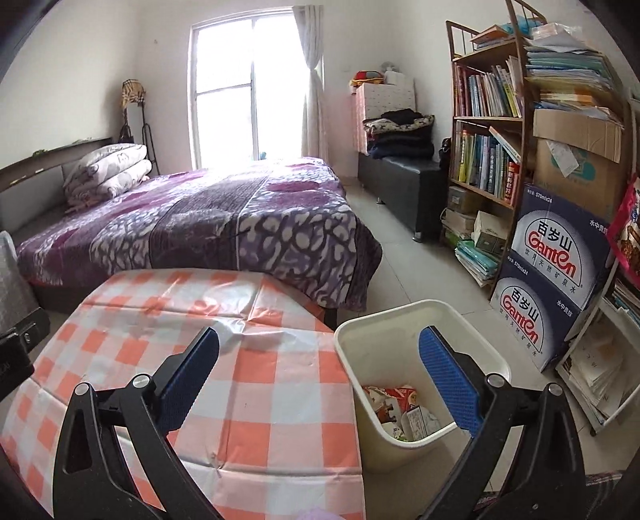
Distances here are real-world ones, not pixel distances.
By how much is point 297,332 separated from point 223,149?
2.613 m

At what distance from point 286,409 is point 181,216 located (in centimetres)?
57.5

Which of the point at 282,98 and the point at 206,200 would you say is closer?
the point at 206,200

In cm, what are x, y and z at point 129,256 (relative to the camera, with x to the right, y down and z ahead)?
(-53.7, -1.3, 54.0)

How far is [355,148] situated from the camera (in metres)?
2.247

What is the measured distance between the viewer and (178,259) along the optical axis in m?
0.543

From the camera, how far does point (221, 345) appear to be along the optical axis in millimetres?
326

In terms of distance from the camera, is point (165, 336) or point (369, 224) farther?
point (369, 224)

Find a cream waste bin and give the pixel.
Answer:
(404,320)

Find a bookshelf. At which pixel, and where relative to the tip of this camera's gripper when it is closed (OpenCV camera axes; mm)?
(487, 119), offset (638, -576, 533)

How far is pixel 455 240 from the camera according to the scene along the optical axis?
1040 mm

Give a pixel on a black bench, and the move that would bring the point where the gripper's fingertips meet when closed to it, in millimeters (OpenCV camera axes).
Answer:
[400,176], offset (454, -521, 1169)

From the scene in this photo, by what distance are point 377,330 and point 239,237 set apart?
366 mm

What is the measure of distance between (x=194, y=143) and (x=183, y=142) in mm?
139

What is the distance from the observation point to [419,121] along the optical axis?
59.61 inches

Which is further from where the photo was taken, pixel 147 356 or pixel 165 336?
pixel 165 336

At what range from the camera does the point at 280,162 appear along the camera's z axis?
5.072 ft

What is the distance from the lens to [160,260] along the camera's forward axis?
21.39 inches

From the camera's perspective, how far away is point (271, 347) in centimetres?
33.1

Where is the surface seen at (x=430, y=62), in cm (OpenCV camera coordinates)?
(84.8, -153.6, 129.2)
